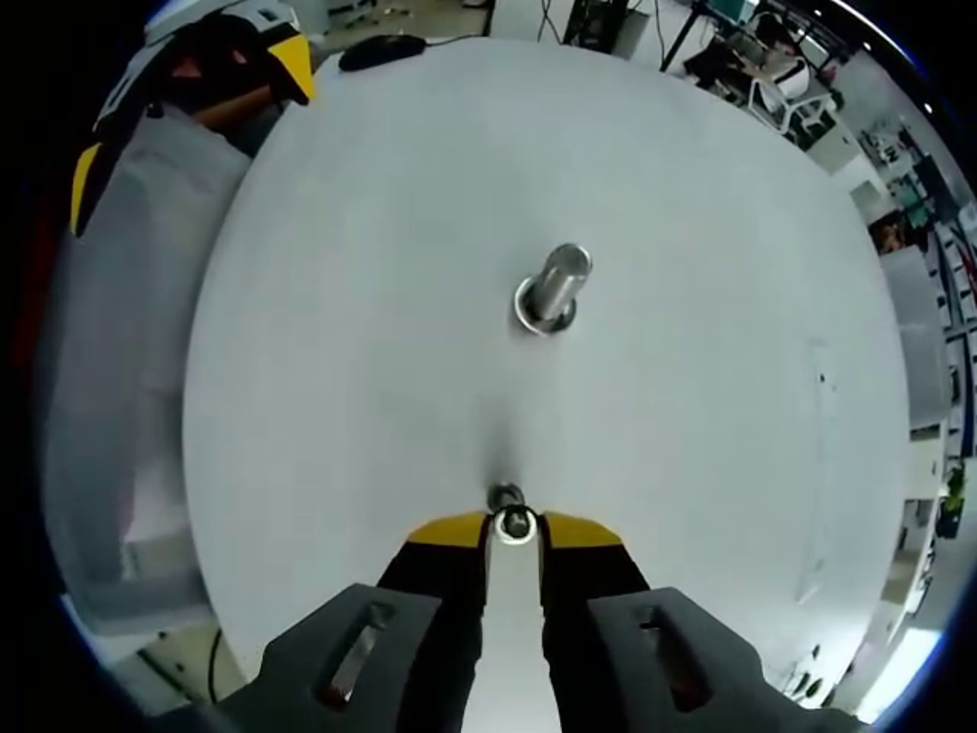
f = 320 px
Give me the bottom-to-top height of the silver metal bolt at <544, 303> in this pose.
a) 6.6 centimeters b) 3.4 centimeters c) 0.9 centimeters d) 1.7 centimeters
a
